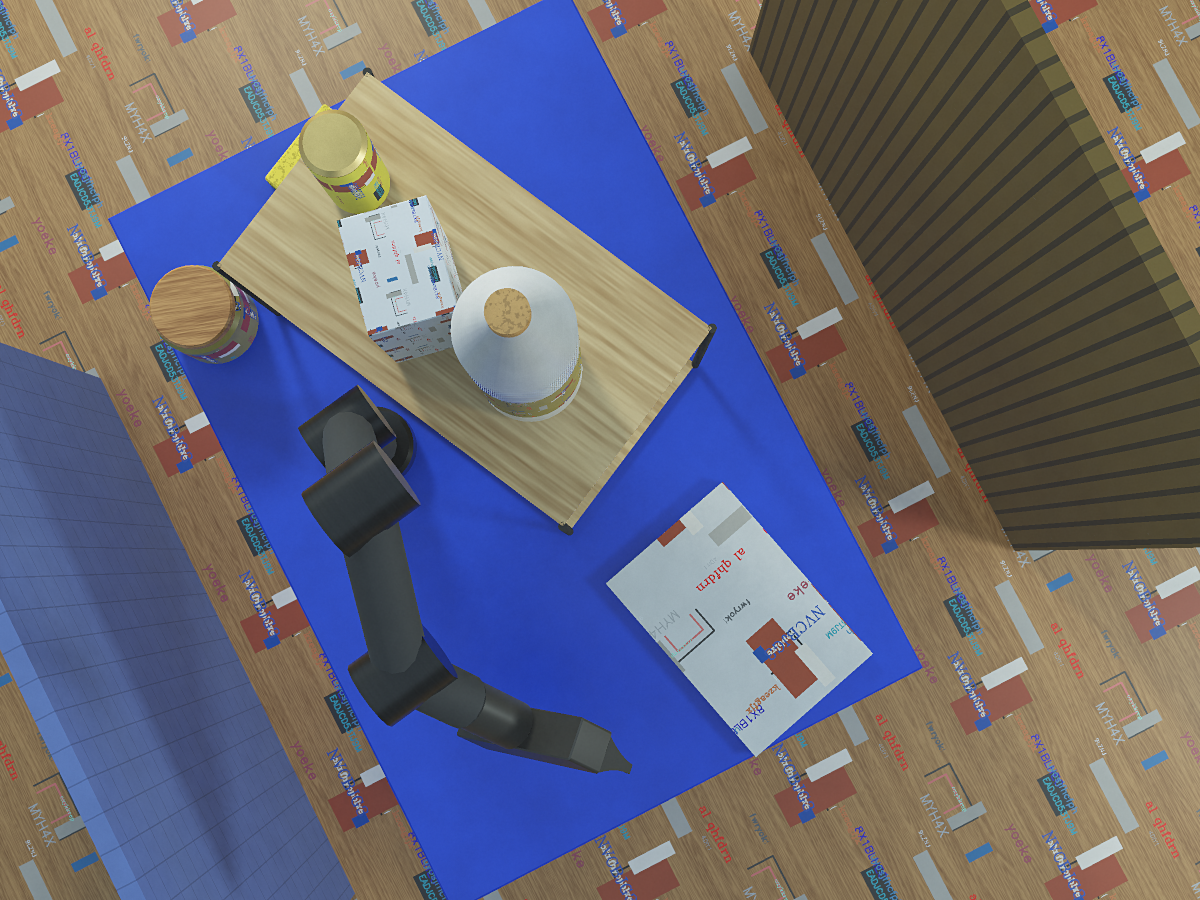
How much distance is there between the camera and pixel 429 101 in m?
1.575

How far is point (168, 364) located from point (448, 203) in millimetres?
978

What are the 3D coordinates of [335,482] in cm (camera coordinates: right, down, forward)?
(-18.8, 2.3, 110.1)

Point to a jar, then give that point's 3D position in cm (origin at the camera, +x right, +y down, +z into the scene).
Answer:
(203,314), at (-37.2, -12.7, 145.8)

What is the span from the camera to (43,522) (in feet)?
5.390

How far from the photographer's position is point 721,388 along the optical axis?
1.554 metres

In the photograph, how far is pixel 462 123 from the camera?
157.3cm

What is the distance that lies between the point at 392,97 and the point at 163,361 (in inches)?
38.02

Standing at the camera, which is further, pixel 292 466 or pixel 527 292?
pixel 292 466

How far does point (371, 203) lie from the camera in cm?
129.0

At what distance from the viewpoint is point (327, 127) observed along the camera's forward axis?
118.5 cm

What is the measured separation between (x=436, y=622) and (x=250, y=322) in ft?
1.138

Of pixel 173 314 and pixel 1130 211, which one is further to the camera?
pixel 173 314

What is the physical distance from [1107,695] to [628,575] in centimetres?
92.5

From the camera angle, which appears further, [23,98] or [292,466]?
[23,98]

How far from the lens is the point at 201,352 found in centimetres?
147.5

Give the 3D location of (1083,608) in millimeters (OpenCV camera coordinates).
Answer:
(667, 219, 2140)

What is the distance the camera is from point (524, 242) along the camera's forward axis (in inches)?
51.72

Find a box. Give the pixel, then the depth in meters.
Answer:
[403, 277], 1.151 meters
